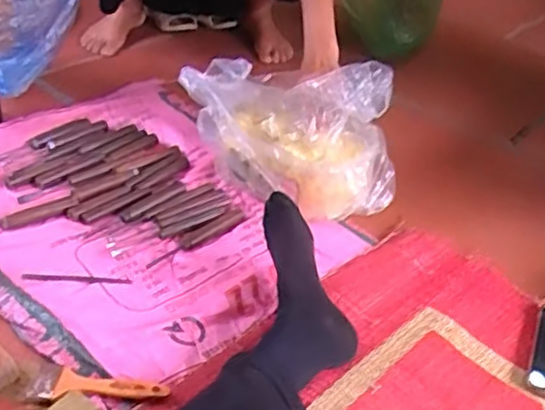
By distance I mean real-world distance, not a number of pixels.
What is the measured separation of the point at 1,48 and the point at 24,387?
2.090 feet

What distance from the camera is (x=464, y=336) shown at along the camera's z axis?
32.10 inches

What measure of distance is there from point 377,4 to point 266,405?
0.966m

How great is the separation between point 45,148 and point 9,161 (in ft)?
0.199

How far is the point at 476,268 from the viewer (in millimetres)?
914

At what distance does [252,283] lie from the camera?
2.795 feet

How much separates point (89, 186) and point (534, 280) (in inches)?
25.86

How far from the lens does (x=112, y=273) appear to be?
2.825 feet

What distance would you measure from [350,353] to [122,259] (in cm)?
32.6

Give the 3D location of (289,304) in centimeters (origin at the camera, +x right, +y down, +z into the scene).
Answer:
(1.9, 11.3, 75.4)

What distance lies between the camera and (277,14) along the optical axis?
136.1 cm

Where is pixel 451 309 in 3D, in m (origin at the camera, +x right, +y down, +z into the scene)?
(0.232, 0.136, 0.853)

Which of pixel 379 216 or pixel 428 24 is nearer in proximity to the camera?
pixel 379 216

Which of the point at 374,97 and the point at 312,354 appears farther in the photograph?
the point at 374,97

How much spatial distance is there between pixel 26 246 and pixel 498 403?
24.42 inches

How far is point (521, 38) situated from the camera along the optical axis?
155.4cm

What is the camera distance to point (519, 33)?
5.133 ft

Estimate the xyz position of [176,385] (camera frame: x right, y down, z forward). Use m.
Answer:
(-0.104, 0.195, 0.720)

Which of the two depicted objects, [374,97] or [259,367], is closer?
[259,367]

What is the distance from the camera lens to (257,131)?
0.989m

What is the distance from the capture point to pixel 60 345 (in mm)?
748

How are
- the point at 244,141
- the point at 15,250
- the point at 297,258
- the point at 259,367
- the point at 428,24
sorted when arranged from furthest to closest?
the point at 428,24
the point at 244,141
the point at 15,250
the point at 297,258
the point at 259,367

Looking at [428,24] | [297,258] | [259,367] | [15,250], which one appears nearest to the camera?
[259,367]
